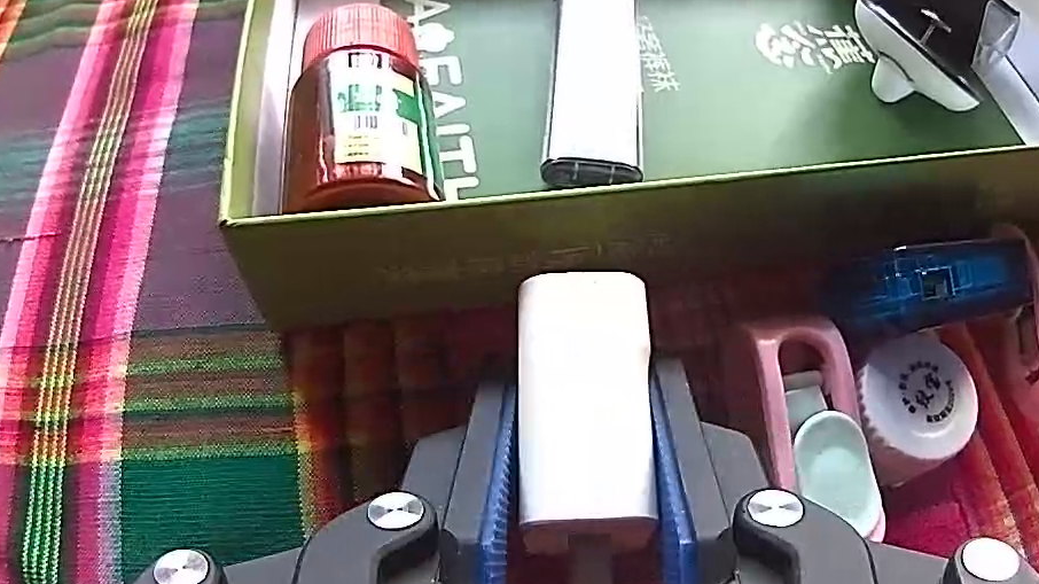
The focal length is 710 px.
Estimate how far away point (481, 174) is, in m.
0.16
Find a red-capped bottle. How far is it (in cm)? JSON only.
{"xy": [361, 127], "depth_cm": 12.2}
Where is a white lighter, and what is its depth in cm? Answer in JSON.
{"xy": [594, 71], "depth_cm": 16.9}
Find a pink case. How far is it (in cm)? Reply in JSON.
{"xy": [805, 422], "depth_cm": 10.8}
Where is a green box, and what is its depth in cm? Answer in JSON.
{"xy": [460, 255], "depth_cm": 12.0}
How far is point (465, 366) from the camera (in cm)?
13.1
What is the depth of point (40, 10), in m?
0.19
